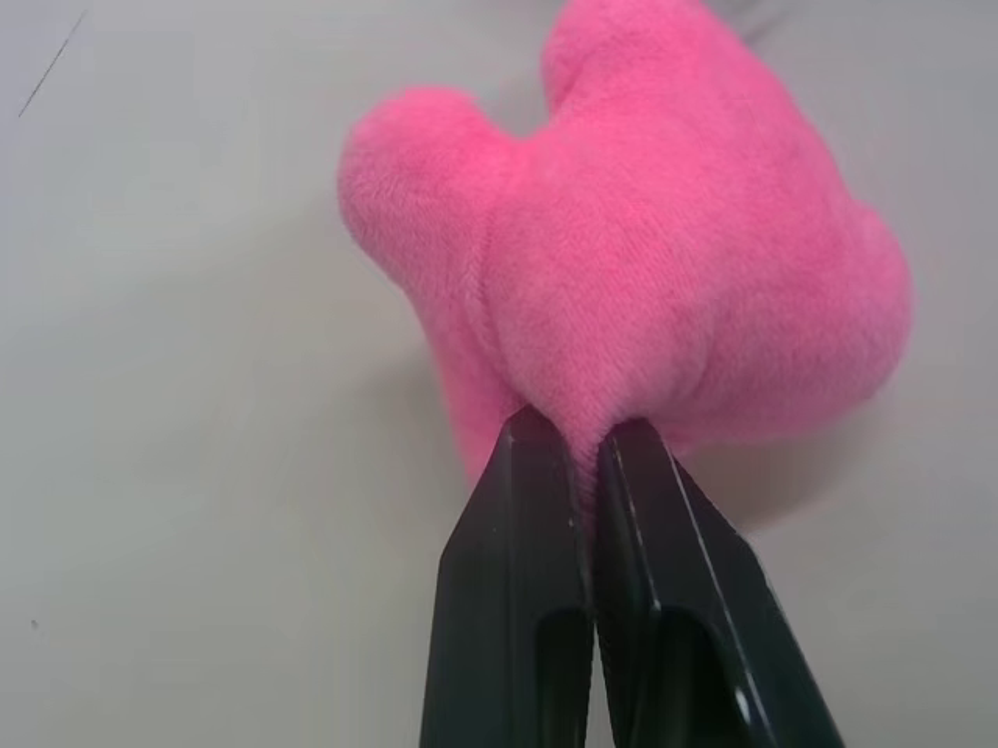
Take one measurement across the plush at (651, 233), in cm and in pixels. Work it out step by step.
Actual span: about 8.0 cm
Opposite edges: (429, 343), (827, 148)
Span in pixels = sqrt((827 - 429)^2 + (343 - 148)^2) = 443 px
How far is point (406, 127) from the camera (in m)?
0.10
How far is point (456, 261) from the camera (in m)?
0.10
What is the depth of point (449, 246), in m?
0.10
